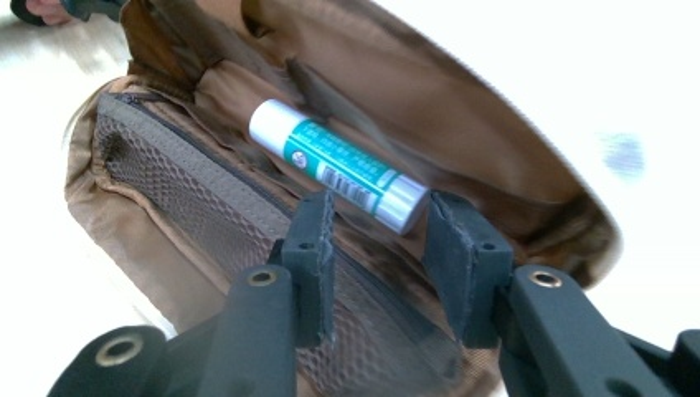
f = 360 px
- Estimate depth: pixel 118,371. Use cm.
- 5.2cm.
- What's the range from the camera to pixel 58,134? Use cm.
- 21.9cm.
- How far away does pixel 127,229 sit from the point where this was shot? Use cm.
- 16.8cm.
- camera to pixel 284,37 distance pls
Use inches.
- 5.0in.
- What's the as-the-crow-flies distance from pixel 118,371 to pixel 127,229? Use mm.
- 137mm.
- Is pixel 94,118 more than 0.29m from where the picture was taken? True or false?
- False.
